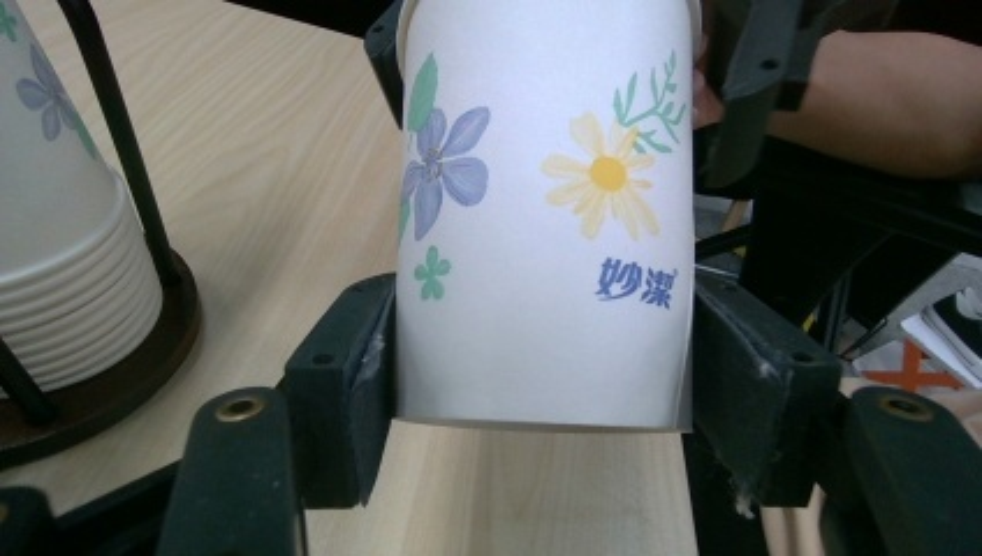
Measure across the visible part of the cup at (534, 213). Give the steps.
Real size: about 4.8 cm
Edge pixels: (402, 212), (691, 215)
Apparent size = sqrt((691 - 402)^2 + (215 - 212)^2) = 289 px
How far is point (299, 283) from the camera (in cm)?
23.6
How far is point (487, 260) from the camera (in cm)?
7.5
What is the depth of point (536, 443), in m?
0.205
